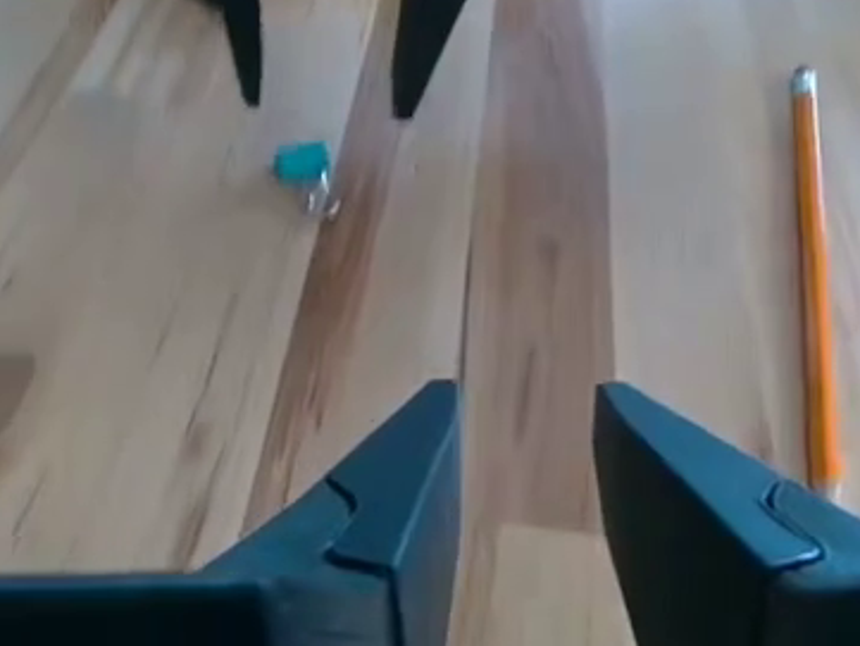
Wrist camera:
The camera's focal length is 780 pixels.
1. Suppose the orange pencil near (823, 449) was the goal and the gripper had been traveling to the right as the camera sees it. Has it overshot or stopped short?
stopped short
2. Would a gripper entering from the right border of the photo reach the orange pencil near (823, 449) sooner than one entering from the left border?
yes
